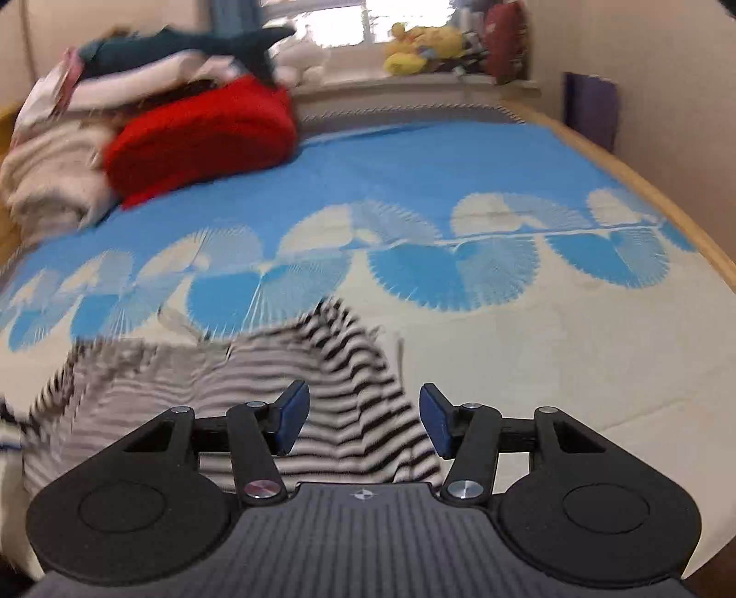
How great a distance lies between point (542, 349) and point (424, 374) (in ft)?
0.470

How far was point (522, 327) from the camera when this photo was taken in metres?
0.386

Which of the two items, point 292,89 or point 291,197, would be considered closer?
point 291,197

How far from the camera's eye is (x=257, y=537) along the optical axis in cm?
4.4

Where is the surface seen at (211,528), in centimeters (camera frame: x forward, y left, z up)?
(4.4, 2.5, -3.5)

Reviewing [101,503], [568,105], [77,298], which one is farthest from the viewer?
[568,105]

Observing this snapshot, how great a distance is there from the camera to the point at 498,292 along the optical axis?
1.425ft

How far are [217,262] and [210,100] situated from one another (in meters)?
0.541

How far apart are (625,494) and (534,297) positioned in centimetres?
41.4

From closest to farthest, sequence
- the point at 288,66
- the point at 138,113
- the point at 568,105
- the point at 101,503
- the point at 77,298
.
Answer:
the point at 101,503
the point at 77,298
the point at 138,113
the point at 568,105
the point at 288,66

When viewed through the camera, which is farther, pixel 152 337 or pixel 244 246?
pixel 244 246

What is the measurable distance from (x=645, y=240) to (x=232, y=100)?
1.019 metres

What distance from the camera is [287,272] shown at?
52.2 centimetres

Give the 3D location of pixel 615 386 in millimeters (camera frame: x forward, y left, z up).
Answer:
(305, -279, -84)

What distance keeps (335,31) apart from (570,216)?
196.2 cm

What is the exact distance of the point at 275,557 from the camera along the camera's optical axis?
0.041 metres

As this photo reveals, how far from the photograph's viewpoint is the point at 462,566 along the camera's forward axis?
39 mm

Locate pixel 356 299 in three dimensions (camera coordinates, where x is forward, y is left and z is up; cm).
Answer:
(46.0, 1.3, 1.6)

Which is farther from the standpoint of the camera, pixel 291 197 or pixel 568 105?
pixel 568 105

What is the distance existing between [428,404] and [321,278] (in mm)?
404

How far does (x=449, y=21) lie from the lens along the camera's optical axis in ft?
4.195

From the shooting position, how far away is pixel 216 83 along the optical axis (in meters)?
0.772

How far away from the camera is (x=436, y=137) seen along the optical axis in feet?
2.943
